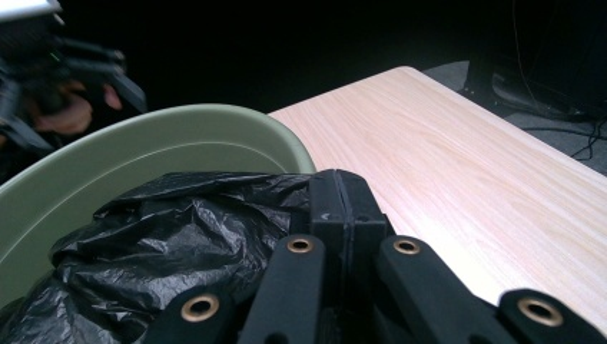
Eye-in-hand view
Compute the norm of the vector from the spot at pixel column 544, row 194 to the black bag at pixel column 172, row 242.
About 40.6 cm, straight-line.

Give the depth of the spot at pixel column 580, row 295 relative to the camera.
Close to 27.5 cm.

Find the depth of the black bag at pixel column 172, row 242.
Roughly 12.7 cm from the viewpoint.

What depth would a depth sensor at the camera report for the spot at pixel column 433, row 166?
42.0 cm from the camera.

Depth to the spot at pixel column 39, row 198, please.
Close to 21.5 cm.

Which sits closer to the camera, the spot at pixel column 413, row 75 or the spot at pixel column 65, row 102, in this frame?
Going with the spot at pixel column 65, row 102.

